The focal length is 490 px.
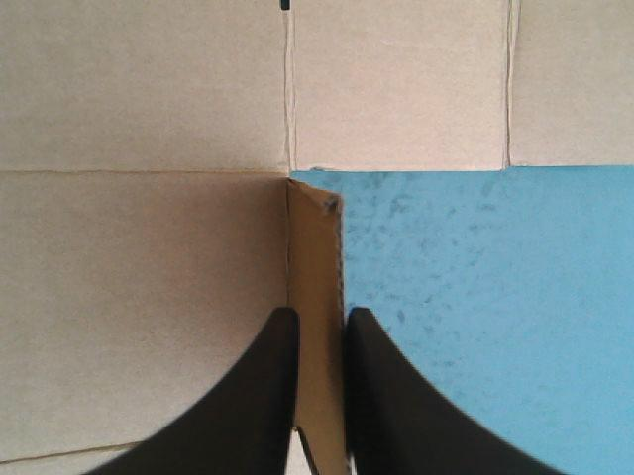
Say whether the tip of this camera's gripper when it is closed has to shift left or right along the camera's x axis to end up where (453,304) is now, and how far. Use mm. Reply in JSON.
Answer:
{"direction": "right", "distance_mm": 62}

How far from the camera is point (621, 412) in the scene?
0.270 m

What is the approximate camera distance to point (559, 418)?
25.5cm

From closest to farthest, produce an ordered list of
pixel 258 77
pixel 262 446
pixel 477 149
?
pixel 262 446
pixel 258 77
pixel 477 149

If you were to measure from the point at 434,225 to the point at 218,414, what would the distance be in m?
0.161

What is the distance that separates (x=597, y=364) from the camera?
0.260m

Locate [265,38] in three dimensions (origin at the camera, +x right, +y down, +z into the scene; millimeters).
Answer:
(-19, -67, 186)

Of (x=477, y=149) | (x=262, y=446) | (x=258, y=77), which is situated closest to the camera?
(x=262, y=446)

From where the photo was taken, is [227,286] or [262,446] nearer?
[262,446]

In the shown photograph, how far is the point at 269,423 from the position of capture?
7.3cm

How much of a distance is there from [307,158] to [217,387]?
4.91 inches

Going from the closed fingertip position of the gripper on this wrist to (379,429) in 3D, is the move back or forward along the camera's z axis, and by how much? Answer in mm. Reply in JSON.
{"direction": "back", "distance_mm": 49}

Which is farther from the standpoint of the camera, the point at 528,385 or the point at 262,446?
the point at 528,385

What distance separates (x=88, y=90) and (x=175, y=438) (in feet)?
0.447

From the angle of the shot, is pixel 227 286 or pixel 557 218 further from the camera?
pixel 557 218

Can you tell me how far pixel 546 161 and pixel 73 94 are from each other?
0.672ft

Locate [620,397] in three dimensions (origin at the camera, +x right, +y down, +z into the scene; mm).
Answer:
(166, 100, 269)

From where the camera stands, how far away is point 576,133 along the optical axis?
0.241 m

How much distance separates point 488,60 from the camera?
22.0 centimetres

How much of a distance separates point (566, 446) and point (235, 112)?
0.784ft

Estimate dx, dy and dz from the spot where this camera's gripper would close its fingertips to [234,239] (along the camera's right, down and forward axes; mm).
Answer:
(-33, -22, 67)

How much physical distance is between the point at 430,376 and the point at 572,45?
0.170 m

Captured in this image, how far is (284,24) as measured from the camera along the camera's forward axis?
188 millimetres

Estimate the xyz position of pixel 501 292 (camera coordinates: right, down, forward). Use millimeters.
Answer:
(88, 37, 234)

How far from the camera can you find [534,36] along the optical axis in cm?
22.7

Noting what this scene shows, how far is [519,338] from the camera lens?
24.1 cm

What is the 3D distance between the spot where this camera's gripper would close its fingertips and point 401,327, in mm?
104
